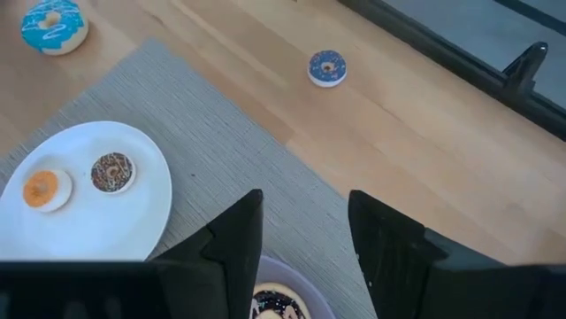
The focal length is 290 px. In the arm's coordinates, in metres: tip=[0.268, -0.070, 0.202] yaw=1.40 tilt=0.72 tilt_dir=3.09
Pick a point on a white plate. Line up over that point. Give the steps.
White plate: pixel (133, 221)
Where the gripper would land: (313, 244)
Error right in the picture ~ -0.202 m
Error up in the picture ~ 0.025 m
Picture right, in the arm's axes = (cos(yaw), sin(yaw)) = (cos(1.40), sin(1.40)) = (0.170, 0.985)
Picture up, in the arm's axes = (-sin(yaw), cos(yaw)) = (-0.985, 0.170)
Move = error right * picture right + error up * picture up = -0.202 * (0.170, 0.985) + 0.025 * (-0.985, 0.170) = (-0.059, -0.195) m
Target = tip + move = (0.268, -0.070) + (-0.059, -0.195) = (0.209, -0.265) m
Distance to move = sqrt((-0.059)**2 + (-0.195)**2) = 0.204 m
Lined up before moving (within 0.02 m)? 0.204 >= 0.02, so no
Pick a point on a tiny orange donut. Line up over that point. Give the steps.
Tiny orange donut: pixel (42, 188)
Where the gripper would land: (313, 244)
Error right in the picture ~ -0.304 m
Error up in the picture ~ 0.058 m
Picture right, in the arm's axes = (cos(yaw), sin(yaw)) = (cos(1.40), sin(1.40)) = (0.170, 0.985)
Picture up, in the arm's axes = (-sin(yaw), cos(yaw)) = (-0.985, 0.170)
Move = error right * picture right + error up * picture up = -0.304 * (0.170, 0.985) + 0.058 * (-0.985, 0.170) = (-0.109, -0.290) m
Target = tip + move = (0.268, -0.070) + (-0.109, -0.290) = (0.159, -0.360) m
Distance to move = sqrt((-0.109)**2 + (-0.290)**2) = 0.310 m
Lined up before moving (within 0.02 m)? 0.310 >= 0.02, so no
